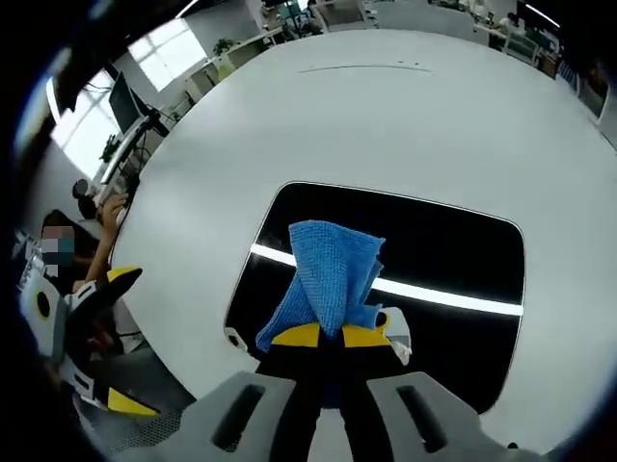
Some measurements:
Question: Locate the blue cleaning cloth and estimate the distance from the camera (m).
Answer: (330,272), 0.109 metres

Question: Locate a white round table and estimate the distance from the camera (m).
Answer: (387,125), 0.206 metres

